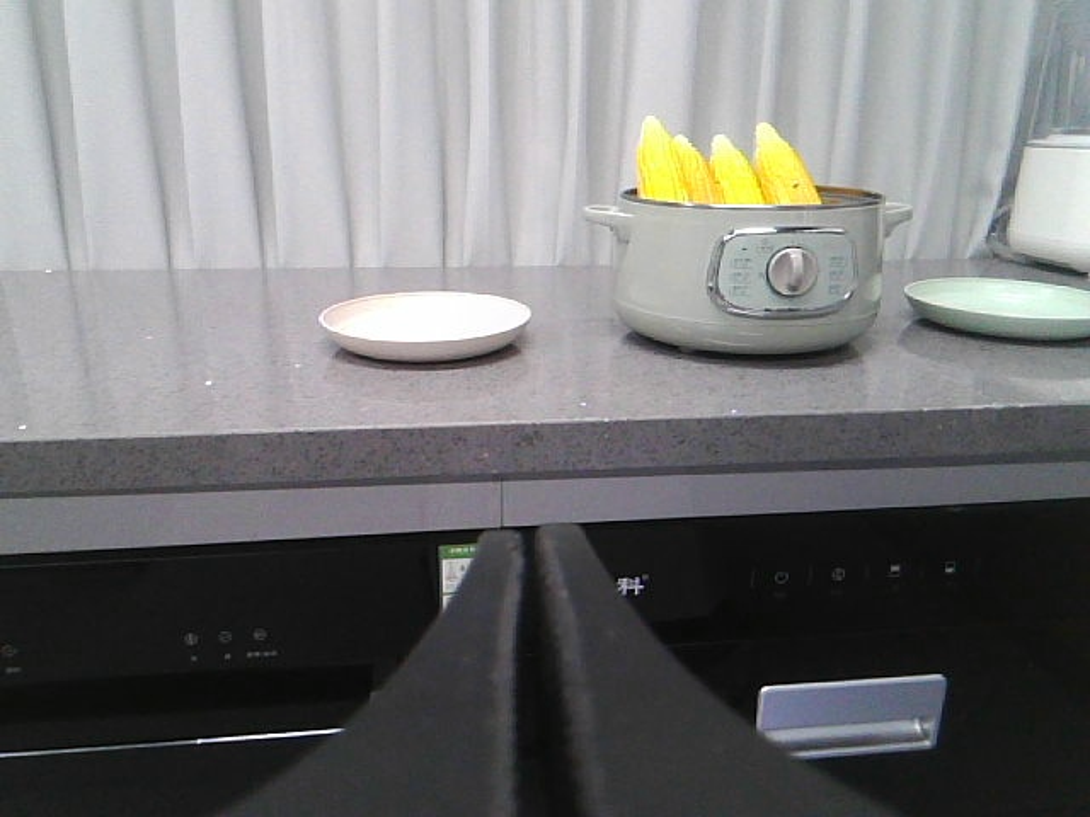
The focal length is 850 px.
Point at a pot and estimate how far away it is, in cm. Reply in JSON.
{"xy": [743, 279], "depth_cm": 68.5}
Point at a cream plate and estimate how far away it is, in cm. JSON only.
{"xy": [421, 322], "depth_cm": 83.6}
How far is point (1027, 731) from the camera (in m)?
0.739
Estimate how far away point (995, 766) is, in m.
0.748
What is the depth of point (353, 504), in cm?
60.4
